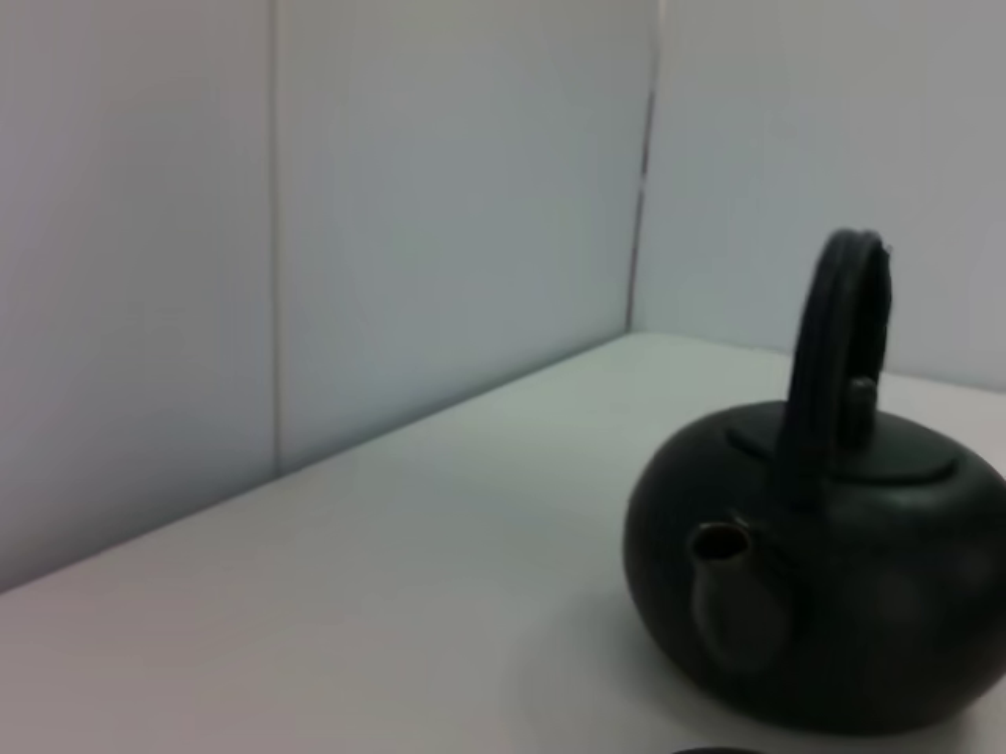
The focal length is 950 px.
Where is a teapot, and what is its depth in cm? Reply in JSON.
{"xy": [835, 583], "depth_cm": 28.1}
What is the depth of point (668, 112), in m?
0.783
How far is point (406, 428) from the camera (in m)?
0.586
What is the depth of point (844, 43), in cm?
70.1
